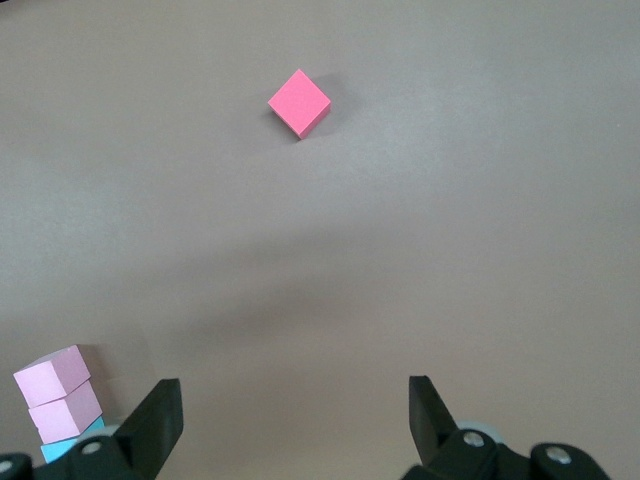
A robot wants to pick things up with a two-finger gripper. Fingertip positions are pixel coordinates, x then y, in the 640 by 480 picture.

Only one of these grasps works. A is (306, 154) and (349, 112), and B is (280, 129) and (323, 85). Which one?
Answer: B

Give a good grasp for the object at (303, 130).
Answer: [[280, 128], [322, 85]]

